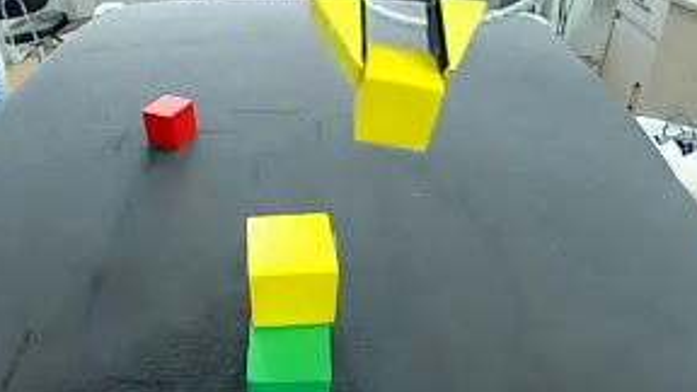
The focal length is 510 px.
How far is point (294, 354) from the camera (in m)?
0.19
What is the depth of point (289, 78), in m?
0.48
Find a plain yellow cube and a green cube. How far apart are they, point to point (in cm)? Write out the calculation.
Plain yellow cube: pixel (291, 250), depth ≈ 18.2 cm
Green cube: pixel (286, 359), depth ≈ 18.6 cm
Offset in the image plane ≈ 4.0 cm
Depth offset = 18.6 - 18.2 = 0.4 cm
Distance = √(offset in the image plane² + depth offset²) = √(4.0² + 0.4²) = 4.0 cm
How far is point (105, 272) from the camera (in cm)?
30.0
